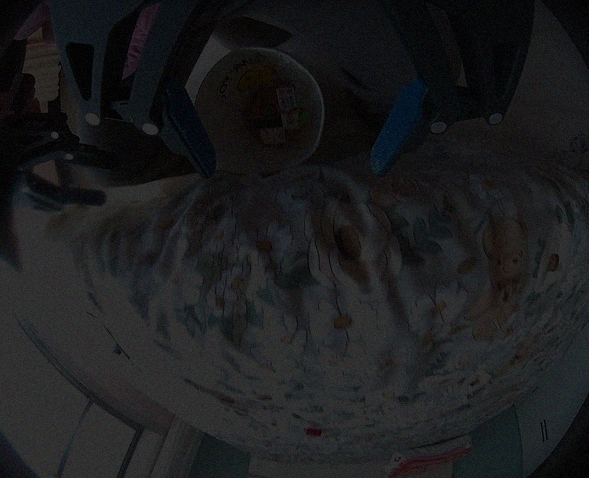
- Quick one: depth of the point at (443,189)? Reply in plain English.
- The depth is 17.3cm.
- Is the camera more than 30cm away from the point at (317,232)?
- no
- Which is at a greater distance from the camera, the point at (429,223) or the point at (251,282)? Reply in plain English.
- It would be the point at (251,282).
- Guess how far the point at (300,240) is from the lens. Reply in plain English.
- It's roughly 19.3cm from the lens.
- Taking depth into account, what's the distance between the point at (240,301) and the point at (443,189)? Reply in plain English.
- Somewhere around 22.0cm.
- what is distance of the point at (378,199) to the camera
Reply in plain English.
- Close to 18.7cm.
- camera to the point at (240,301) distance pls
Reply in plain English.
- 20.5cm or so.
